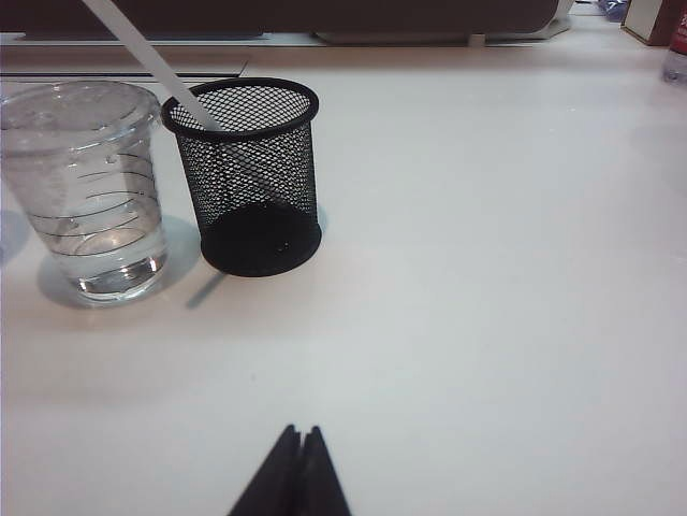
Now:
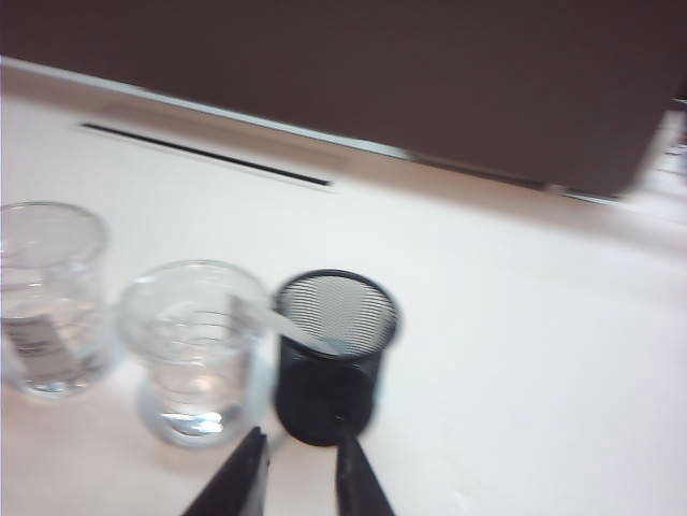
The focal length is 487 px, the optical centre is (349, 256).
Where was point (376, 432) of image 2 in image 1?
[326, 254]
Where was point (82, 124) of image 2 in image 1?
out of view
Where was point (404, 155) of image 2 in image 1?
[317, 42]
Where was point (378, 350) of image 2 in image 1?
[297, 124]
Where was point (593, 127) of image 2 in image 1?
out of view
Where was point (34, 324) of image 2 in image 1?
out of view
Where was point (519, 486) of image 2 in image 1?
[492, 266]
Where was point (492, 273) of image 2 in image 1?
[428, 113]
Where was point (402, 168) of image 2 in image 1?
[317, 52]
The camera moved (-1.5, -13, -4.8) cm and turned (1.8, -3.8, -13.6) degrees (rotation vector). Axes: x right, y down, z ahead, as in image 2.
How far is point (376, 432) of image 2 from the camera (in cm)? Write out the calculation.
Same point in image 1: (326, 254)
Lens distortion: small
Without the rotation = (326, 254) rotated by (-1.8, 3.8, 13.6) degrees = (357, 268)
Parallax in y = 268 - 432 = -164 px
Pixels from centre = 268 - 256 = 12 px
Depth = (focal length · move down - pixels from centre · move ahead) / parallax = (487 · (-13) - 12 · (-4.8)) / (-164) = (-6331 - (-57.6)) / (-164) = -6273.4 / (-164) = 38.3 cm
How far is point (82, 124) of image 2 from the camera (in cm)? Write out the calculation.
Same point in image 1: out of view, so can't triangulate
Depth by eye ≈ 71.5 cm
